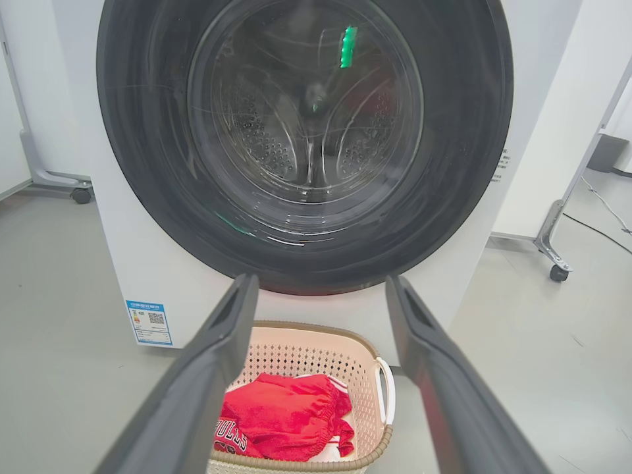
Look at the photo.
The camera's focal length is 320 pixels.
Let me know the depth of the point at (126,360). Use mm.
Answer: 540 millimetres.
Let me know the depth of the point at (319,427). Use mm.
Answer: 411 millimetres.
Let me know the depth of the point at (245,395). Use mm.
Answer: 433 millimetres.
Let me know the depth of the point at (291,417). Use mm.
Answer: 413 millimetres.
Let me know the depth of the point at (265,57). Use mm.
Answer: 413 millimetres.
